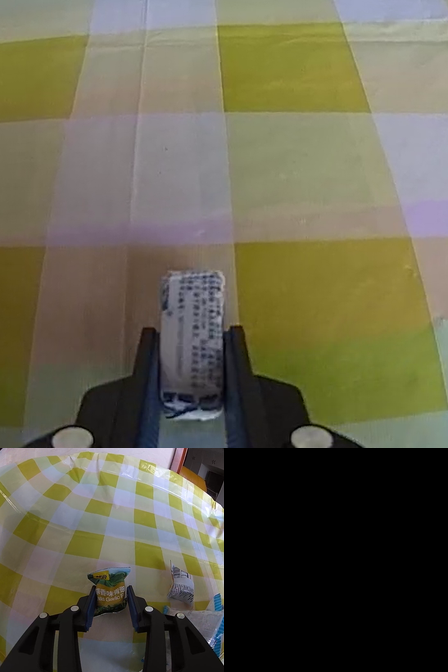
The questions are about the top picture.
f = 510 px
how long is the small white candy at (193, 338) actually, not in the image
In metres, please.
My estimate is 0.035 metres.

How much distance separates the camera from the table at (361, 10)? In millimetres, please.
209 millimetres.

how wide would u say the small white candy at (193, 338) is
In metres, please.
0.014 metres or so.

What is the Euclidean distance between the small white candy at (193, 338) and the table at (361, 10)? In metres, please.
0.175 metres or so.

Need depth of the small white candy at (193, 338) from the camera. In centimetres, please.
About 11.3 centimetres.

